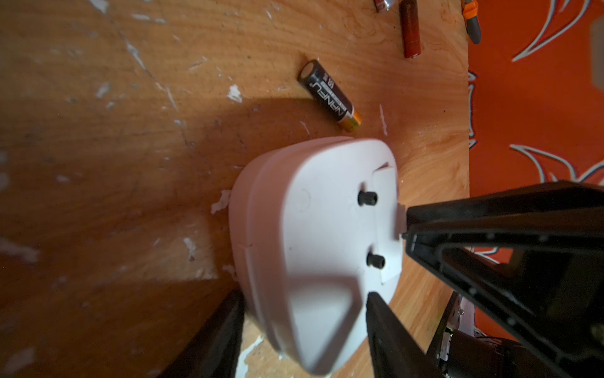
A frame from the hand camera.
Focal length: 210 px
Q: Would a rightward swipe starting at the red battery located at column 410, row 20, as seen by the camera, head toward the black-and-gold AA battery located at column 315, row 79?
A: no
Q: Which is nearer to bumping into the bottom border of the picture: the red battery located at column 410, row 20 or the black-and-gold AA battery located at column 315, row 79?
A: the black-and-gold AA battery
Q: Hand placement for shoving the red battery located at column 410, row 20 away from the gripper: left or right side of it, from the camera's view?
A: left
